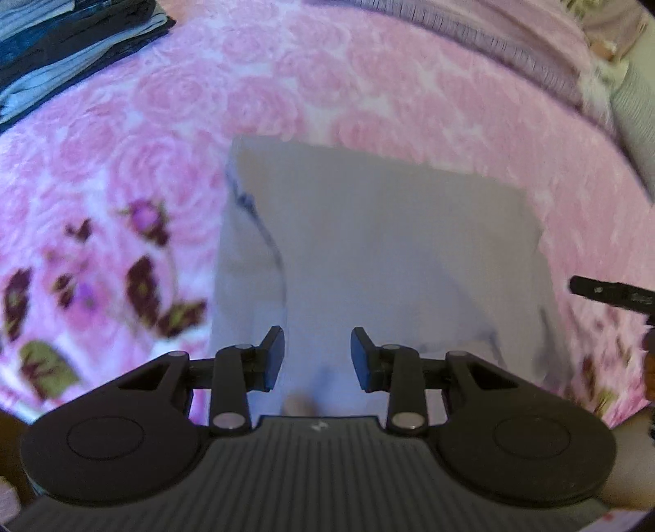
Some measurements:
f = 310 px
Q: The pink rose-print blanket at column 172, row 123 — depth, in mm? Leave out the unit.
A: 268
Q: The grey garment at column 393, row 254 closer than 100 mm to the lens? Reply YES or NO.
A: NO
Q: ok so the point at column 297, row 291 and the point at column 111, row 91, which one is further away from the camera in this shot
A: point at column 111, row 91
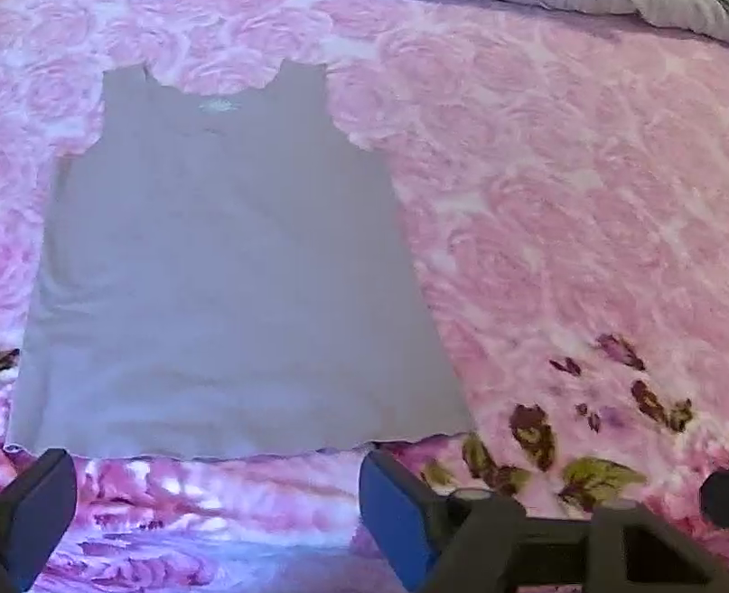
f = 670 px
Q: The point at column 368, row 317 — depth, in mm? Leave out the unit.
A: 607
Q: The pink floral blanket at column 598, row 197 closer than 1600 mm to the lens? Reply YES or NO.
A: YES
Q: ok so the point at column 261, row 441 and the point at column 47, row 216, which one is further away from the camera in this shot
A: point at column 47, row 216
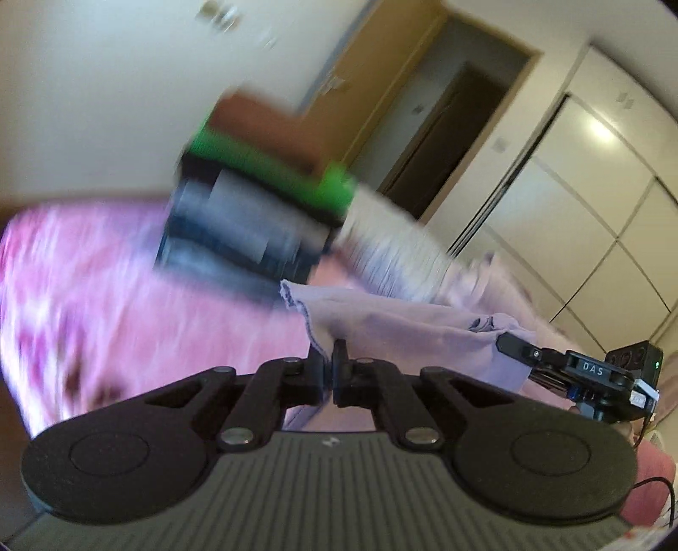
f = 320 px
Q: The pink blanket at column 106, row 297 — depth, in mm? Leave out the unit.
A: 381
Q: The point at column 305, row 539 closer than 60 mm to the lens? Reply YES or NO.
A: YES
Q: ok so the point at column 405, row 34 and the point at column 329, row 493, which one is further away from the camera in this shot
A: point at column 405, row 34
